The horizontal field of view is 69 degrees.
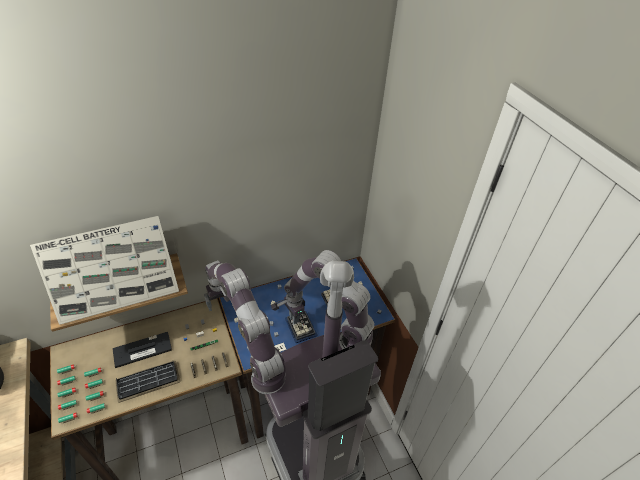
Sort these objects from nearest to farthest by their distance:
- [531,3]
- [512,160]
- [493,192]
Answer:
[531,3], [512,160], [493,192]

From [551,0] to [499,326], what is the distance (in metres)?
0.93

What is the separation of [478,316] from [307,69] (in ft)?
3.35

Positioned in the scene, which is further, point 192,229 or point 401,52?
point 192,229

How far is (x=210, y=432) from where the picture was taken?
254.6 cm

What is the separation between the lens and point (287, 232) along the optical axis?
2.09 metres

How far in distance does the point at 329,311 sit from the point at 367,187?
85.9 centimetres

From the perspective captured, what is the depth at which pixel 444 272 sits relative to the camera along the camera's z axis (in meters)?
1.70

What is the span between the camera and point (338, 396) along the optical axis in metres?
1.53

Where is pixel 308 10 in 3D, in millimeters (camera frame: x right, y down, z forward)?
(-36, -717, 1445)

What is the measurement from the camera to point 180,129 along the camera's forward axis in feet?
5.08

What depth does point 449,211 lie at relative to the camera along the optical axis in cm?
156.7

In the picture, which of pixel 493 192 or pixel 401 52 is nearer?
pixel 493 192

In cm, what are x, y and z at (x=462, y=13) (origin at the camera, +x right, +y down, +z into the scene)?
(39.1, -62.2, 127.1)

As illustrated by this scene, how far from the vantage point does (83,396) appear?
1.84 meters

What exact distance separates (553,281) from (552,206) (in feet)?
0.67

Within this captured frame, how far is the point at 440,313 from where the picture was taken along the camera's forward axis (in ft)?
5.83

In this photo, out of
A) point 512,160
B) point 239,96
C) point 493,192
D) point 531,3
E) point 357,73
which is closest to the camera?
point 531,3

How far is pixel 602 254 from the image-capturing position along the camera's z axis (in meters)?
1.05

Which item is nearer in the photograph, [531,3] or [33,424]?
[531,3]

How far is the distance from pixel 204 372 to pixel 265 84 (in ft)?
3.84

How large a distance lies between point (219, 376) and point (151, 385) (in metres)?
0.27

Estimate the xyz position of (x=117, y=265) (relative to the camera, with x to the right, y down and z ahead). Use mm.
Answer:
(-729, 92, 1666)
